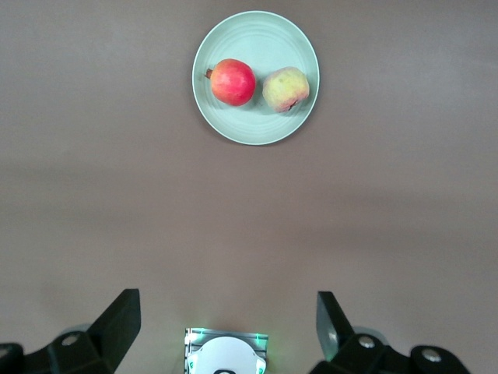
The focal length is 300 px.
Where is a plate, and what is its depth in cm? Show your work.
Position in the image: (260, 38)
Edge pixels: (192, 77), (318, 77)
Size in the image = 318 - 192 = 126 px
Actual size ≈ 22.7 cm
Depth = focal length · actual size / size in the image = 300 · 22.7 / 126 = 54.0 cm
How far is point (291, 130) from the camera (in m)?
0.560
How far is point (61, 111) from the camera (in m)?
0.576
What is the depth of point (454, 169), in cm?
58.6
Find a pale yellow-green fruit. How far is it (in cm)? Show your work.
Position in the image: (285, 87)
Edge pixels: (266, 101), (304, 75)
Size in the image = √((304 - 266)² + (101 - 75)²) = 46 px
Actual size ≈ 7.6 cm
Depth = focal length · actual size / size in the image = 300 · 7.6 / 46 = 49.6 cm
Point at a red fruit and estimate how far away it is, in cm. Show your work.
Position in the image: (232, 77)
Edge pixels: (222, 60), (243, 103)
Size in the image = √((243 - 222)² + (103 - 60)²) = 48 px
Actual size ≈ 7.7 cm
Depth = focal length · actual size / size in the image = 300 · 7.7 / 48 = 48.1 cm
